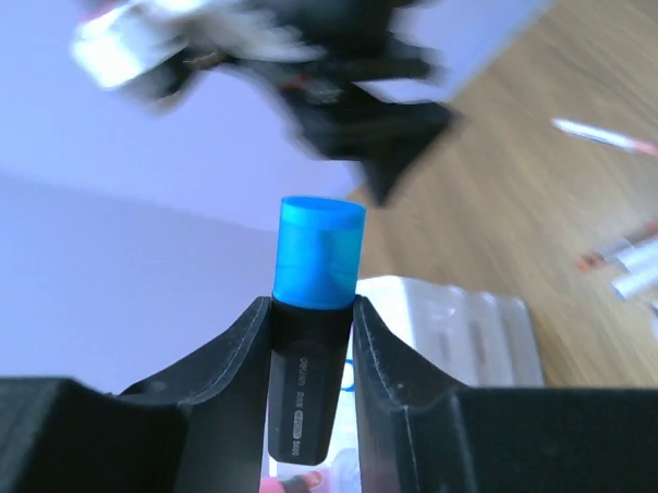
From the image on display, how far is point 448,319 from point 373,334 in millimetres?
333

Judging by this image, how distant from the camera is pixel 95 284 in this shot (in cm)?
66.4

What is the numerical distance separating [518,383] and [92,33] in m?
0.49

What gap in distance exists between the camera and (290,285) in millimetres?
130

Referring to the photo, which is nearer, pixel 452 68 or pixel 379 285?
pixel 379 285

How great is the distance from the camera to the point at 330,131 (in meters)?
0.19

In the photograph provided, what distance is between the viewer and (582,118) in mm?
528

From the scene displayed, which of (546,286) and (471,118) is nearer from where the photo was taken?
(546,286)

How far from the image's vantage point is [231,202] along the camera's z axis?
0.86m

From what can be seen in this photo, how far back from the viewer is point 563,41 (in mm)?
571

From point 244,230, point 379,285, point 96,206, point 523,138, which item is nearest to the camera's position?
point 379,285

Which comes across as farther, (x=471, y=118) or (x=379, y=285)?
(x=471, y=118)

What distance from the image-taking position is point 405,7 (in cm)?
19.9

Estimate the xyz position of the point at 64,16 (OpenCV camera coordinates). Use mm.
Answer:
(-326, -283, 527)

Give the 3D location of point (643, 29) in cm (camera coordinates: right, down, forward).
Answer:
(36.8, -25.4, 49.6)

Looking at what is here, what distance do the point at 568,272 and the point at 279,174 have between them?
0.53 metres

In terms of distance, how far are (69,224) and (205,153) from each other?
0.25 meters

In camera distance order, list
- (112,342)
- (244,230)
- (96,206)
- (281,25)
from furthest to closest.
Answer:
(244,230), (96,206), (112,342), (281,25)

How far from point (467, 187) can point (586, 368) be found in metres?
0.29

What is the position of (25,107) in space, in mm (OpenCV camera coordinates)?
(-439, -202, 616)

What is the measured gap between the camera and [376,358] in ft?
0.29

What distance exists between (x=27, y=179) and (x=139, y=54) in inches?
25.91

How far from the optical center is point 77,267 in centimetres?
66.1
